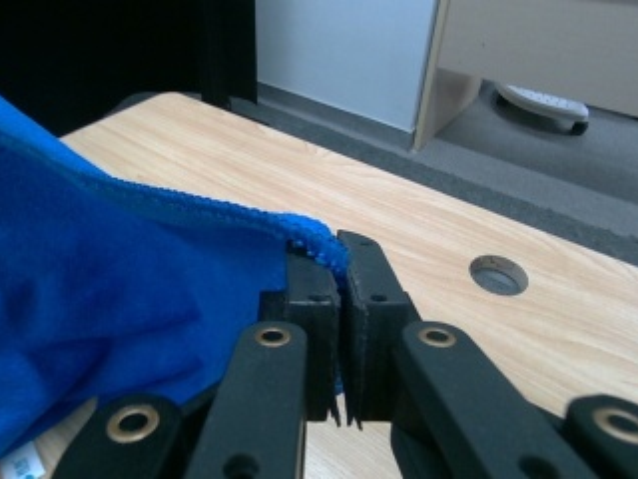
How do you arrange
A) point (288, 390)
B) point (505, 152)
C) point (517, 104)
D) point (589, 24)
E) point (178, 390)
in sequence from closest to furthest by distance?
1. point (288, 390)
2. point (178, 390)
3. point (589, 24)
4. point (505, 152)
5. point (517, 104)

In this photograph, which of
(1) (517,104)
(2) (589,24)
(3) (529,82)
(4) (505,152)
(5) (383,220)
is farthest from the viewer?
(1) (517,104)

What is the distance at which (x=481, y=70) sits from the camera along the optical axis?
4.627 feet

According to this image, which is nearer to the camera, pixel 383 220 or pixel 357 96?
pixel 383 220

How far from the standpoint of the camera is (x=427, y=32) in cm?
139.9

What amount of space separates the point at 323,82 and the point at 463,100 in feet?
1.936

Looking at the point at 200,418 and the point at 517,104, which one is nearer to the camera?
the point at 200,418

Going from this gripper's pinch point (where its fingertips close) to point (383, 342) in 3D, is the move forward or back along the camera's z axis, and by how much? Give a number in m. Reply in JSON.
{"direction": "back", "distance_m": 0.036}

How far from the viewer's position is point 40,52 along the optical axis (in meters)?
1.154

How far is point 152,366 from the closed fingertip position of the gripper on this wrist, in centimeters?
21.7

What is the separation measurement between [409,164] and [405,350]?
1.576 metres

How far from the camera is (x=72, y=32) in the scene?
1.199 metres

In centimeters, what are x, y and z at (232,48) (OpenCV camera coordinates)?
(-34.6, -75.8, 169.8)

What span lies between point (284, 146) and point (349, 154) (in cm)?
110.6

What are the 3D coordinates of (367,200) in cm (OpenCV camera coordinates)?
(5.2, -4.2, 47.4)

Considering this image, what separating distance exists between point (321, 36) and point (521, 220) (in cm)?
96.4

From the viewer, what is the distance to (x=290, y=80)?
1833mm

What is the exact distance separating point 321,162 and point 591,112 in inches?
71.91

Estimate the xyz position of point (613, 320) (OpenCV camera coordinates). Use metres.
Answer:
(0.236, 0.065, 0.363)

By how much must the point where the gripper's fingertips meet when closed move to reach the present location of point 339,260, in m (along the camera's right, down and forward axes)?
(0.003, -0.002, -0.019)

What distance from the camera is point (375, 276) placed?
8.6cm

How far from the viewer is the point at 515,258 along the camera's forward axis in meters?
0.414

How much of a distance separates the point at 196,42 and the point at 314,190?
51.53 inches

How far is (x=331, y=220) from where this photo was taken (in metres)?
0.447

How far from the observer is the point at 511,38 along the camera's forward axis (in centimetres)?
131.2

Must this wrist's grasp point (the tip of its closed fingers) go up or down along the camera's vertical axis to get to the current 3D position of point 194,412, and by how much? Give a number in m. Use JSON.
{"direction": "down", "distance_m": 0.019}

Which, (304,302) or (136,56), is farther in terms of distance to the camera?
(136,56)
